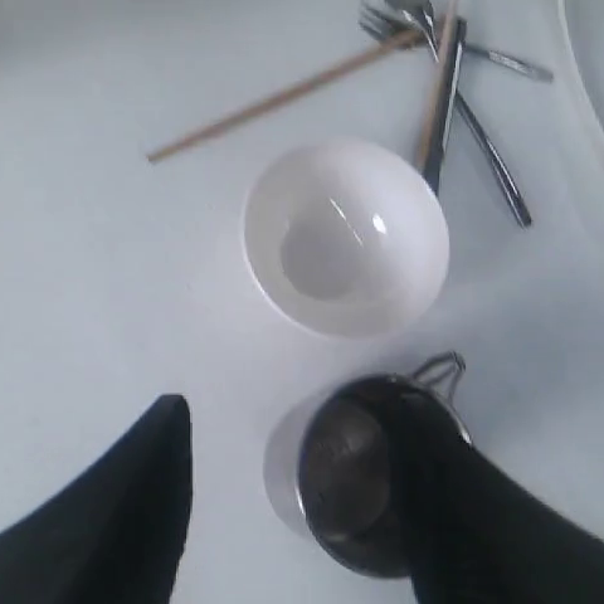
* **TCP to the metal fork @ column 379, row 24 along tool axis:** 14.2in.
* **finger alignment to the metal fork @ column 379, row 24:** Right: 2.5in, up: 3.2in.
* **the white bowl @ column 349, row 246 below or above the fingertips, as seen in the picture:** Above.
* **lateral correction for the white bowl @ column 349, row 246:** Right.
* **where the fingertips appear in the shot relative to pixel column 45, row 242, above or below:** Below.
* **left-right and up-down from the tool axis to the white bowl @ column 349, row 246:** Right: 1.4in, down: 1.5in.
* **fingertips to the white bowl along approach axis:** 9.5in.
